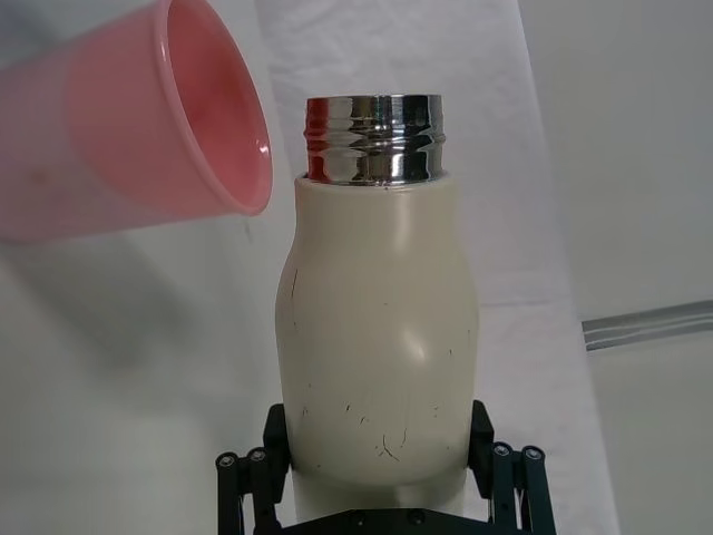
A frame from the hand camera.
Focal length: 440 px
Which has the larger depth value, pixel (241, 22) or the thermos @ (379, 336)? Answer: I'd go with pixel (241, 22).
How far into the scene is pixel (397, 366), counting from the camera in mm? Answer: The camera is 122 millimeters from pixel (397, 366).
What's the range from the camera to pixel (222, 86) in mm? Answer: Depth: 156 millimeters.
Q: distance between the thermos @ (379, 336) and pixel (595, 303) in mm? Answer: It's about 750 millimeters.
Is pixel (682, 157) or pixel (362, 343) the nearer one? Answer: Pixel (362, 343), I think.
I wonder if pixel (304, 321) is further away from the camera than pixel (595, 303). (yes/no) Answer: No
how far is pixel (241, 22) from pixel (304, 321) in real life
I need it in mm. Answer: The distance is about 427 millimeters.
